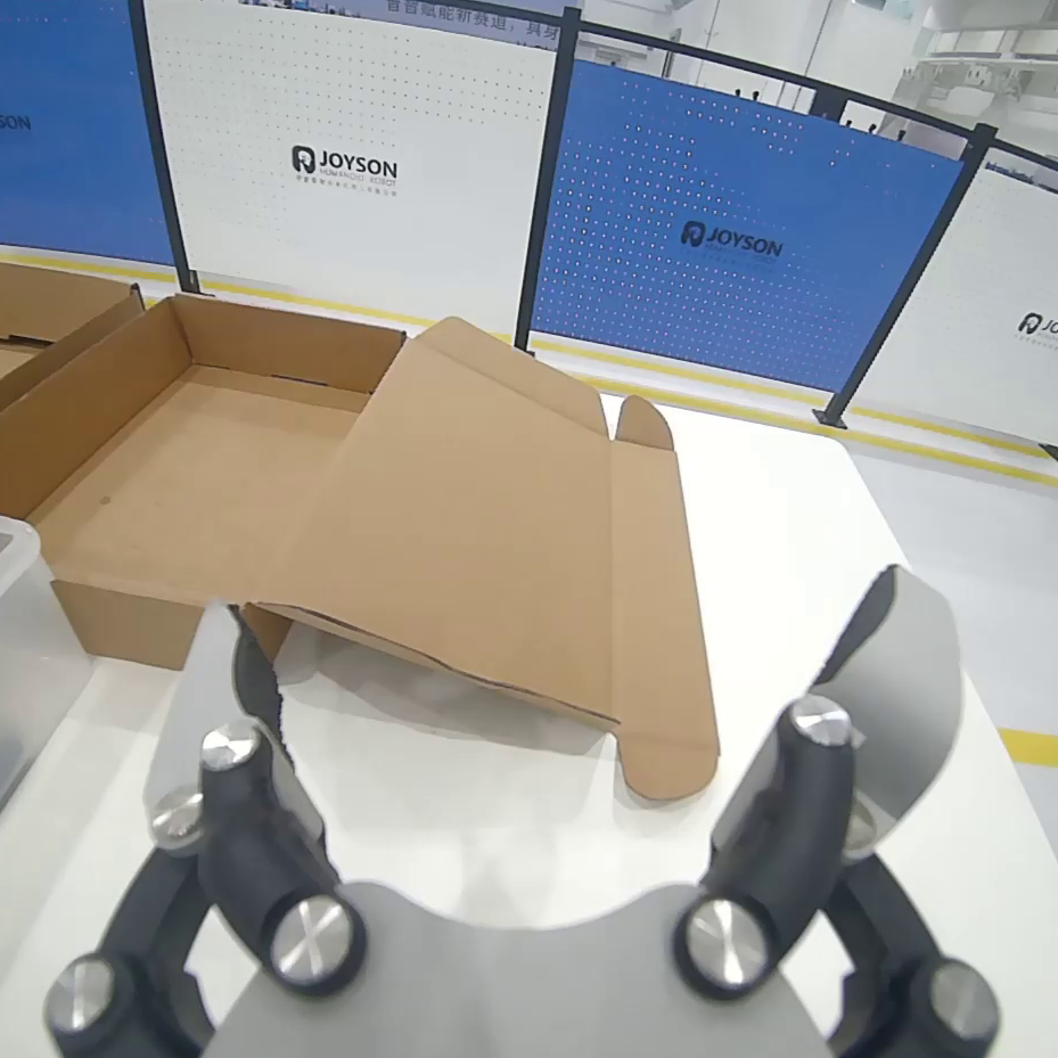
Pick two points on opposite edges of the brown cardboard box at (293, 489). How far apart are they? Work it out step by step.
Real size: about 48.1 cm
Edges: (1, 413), (696, 596)
Size in the image = sqrt((696 - 1)^2 + (596 - 413)^2) = 719 px
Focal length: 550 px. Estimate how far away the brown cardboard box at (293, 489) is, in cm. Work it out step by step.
Distance from the camera = focal length * real size / size in the image = 550 * 48.1 / 719 = 36.8 cm
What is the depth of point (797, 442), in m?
0.58
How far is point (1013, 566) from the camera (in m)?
1.87
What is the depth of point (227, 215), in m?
2.13
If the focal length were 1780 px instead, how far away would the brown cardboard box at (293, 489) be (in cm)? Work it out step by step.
Distance from the camera = focal length * real size / size in the image = 1780 * 48.1 / 719 = 119.1 cm
